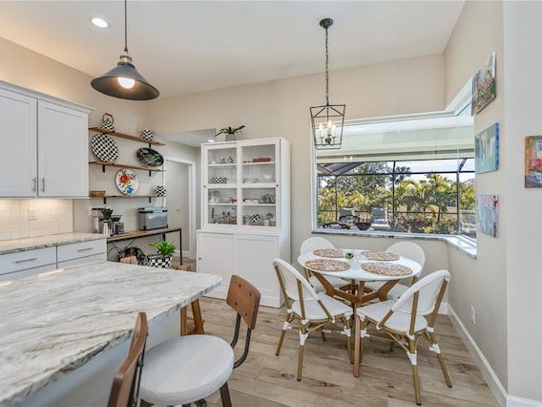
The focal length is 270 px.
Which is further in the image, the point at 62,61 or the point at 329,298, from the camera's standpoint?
the point at 62,61

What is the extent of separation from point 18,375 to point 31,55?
3.73 meters

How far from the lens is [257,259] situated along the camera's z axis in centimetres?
337

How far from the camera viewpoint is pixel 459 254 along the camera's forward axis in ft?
8.78

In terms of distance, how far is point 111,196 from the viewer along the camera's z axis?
357cm

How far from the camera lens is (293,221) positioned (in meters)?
3.67

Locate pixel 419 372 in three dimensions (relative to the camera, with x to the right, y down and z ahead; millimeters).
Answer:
(1145, 1300, 2067)

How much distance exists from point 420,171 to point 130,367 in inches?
152

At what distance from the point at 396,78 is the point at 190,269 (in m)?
3.31

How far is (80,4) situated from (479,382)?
14.4 feet

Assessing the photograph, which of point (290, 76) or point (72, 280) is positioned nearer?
point (72, 280)

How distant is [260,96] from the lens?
3.82 metres

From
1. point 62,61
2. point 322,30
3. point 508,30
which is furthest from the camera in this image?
point 62,61

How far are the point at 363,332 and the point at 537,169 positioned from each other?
1.56 meters

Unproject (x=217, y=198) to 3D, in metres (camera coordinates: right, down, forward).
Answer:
(-0.78, -0.08, 3.84)

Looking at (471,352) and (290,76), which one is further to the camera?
(290,76)

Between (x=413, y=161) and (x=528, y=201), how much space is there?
2099 mm

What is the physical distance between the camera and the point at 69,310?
1.04 m

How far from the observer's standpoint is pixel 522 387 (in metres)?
1.64

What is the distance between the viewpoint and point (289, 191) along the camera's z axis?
12.0 ft

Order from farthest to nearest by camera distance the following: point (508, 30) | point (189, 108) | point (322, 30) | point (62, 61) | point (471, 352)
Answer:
point (189, 108) → point (62, 61) → point (322, 30) → point (471, 352) → point (508, 30)

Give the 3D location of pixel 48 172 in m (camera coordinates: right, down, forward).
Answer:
(-2.36, -0.33, 2.81)

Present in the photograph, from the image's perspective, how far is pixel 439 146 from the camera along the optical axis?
135 inches
